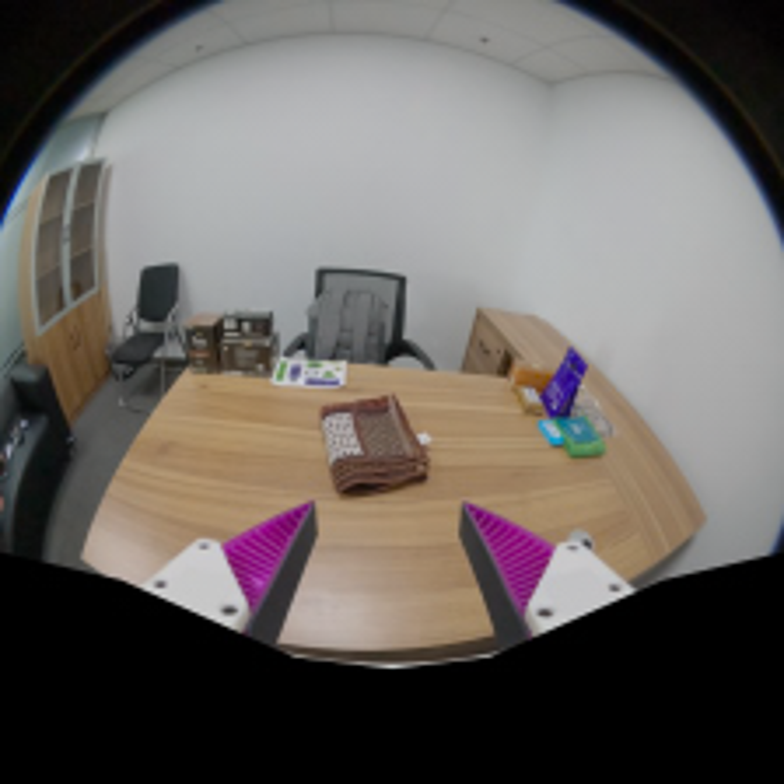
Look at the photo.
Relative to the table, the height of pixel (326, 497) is 0.0 centimetres.
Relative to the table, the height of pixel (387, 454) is 4.3 centimetres.
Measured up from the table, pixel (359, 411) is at 4.9 centimetres.
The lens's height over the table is 44.2 centimetres.
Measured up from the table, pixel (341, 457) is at 4.4 centimetres.
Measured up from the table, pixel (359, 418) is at 4.5 centimetres.
